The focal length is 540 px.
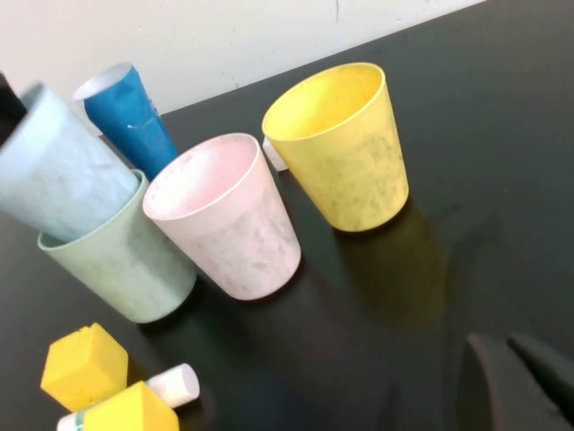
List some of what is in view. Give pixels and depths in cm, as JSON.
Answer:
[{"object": "pink cup", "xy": [229, 215], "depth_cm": 27.9}, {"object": "yellow cup", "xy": [345, 148], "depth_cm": 28.5}]

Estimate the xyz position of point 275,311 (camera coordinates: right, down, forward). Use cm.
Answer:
(-0.2, 5.2, 31.7)

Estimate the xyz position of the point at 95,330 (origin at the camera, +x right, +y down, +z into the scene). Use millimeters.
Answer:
(-110, 65, 326)

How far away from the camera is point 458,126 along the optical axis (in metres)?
0.372

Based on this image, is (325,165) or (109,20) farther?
(109,20)

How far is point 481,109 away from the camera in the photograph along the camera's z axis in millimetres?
375

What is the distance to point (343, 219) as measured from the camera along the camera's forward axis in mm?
328

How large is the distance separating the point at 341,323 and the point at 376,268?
0.130ft

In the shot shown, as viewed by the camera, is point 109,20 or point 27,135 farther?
point 109,20

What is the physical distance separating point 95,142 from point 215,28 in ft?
0.991

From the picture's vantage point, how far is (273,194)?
0.305 m

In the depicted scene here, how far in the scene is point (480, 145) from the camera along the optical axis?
0.347 m

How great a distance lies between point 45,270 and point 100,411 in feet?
0.785

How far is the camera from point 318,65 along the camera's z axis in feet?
1.799

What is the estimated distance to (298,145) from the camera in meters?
0.286

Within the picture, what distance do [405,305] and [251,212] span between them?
0.094 m

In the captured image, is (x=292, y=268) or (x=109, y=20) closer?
(x=292, y=268)

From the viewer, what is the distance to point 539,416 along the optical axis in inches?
3.31
